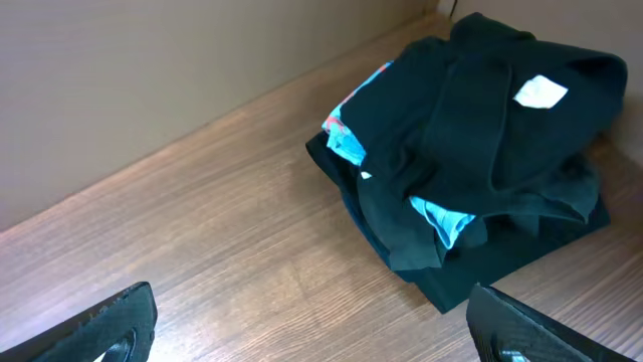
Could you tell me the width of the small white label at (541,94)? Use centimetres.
2.8
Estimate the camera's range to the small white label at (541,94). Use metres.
0.267
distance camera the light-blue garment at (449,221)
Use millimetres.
314
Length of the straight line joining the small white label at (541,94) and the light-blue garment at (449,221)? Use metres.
0.134
